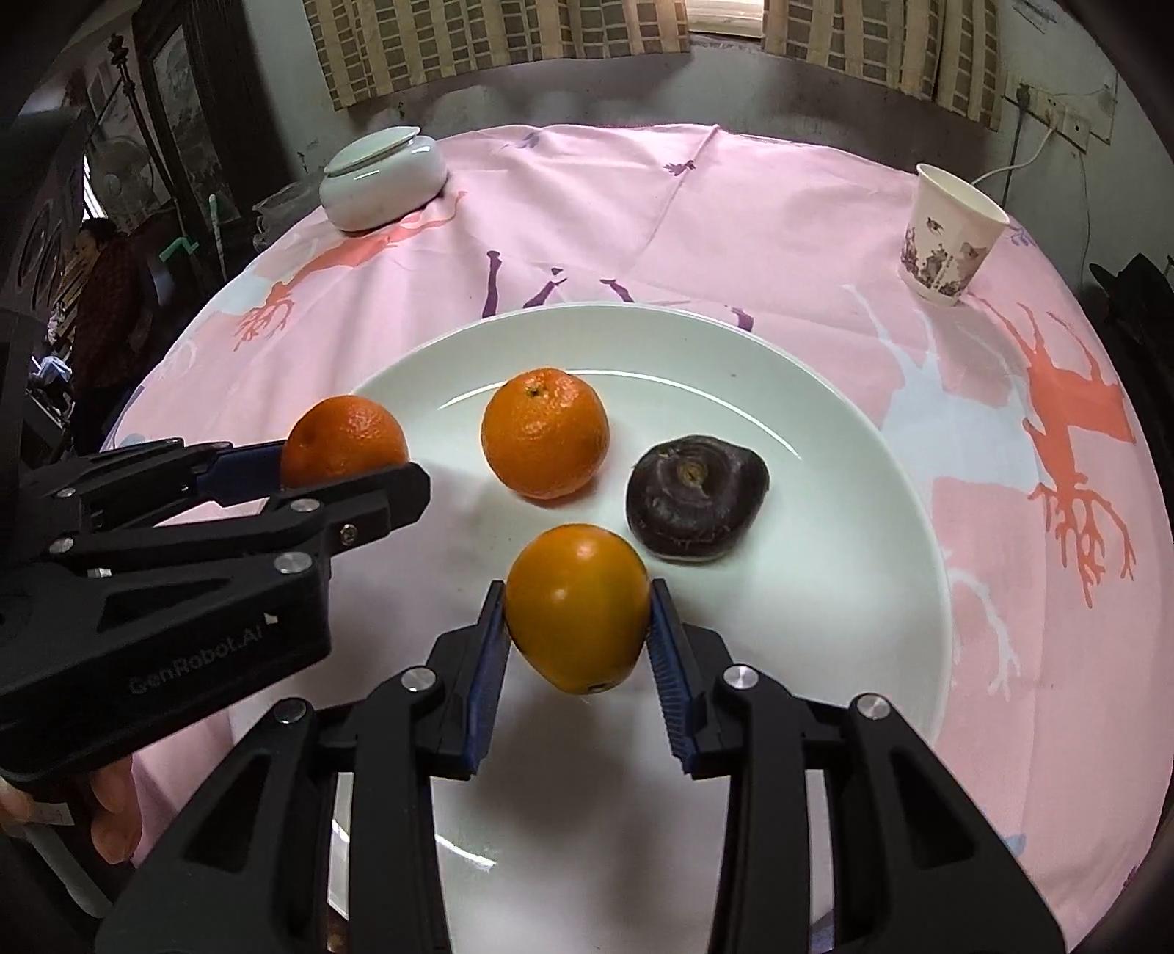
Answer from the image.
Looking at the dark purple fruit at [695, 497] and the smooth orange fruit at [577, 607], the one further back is the dark purple fruit.
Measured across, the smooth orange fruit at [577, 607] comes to 36 mm.
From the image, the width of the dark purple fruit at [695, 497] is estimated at 44 mm.
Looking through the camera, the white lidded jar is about 328 mm away.
